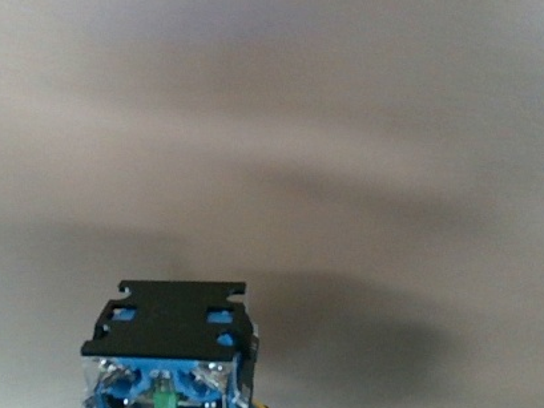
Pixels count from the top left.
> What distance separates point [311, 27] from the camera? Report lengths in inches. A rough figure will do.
I'd estimate 5 inches.
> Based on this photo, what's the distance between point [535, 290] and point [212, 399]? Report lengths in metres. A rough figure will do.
My estimate is 0.10 metres.
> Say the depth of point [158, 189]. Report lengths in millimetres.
Somewhere near 142 millimetres.
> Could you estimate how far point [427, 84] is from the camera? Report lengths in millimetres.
Looks like 125 millimetres.
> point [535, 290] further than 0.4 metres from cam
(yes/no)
no
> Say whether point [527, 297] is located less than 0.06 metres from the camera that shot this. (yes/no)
no
